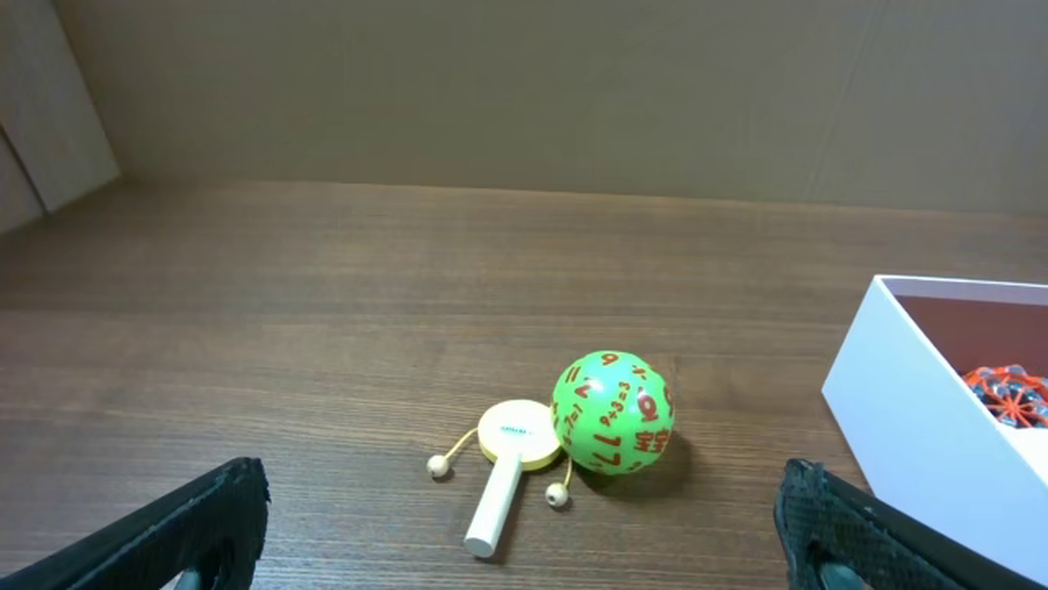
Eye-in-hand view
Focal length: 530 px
For the green ball seen at (613, 400), the width is 6.2 centimeters.
The distance from the camera to the green ball seen at (613, 400) comes out to 26.2 centimeters.
